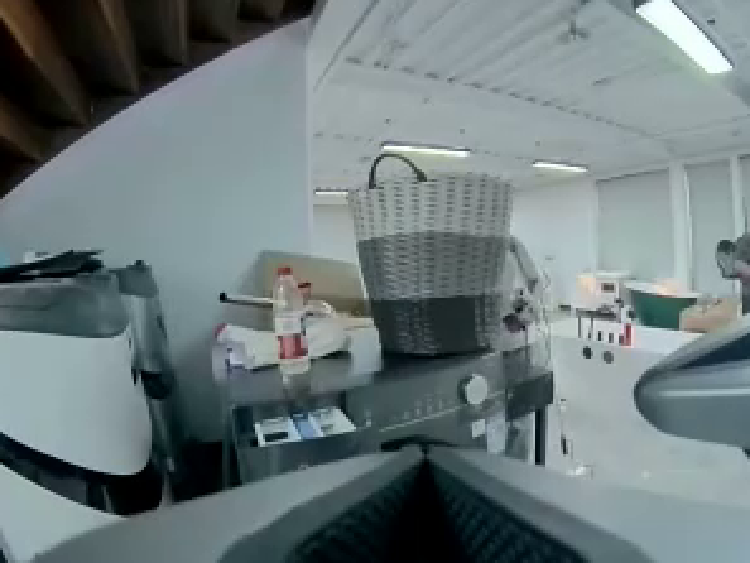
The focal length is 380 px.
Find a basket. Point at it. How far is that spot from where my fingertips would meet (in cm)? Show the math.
Where the fingertips would meet: pixel (444, 432), depth ≈ 11.0 cm
Basket: pixel (433, 238), depth ≈ 83.0 cm
Forward = object depth - fingertip depth = 83.0 - 11.0 = 72.0 cm
Right of the fingertips ≈ 2.5 cm
Down from the fingertips ≈ -9.6 cm
Distance = sqrt(forward^2 + right^2 + down^2) = sqrt(72.0^2 + 2.5^2 + (-9.6)^2) = 72.7 cm
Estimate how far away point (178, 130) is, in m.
1.705
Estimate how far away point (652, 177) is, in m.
5.015
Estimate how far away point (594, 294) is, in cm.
497.6
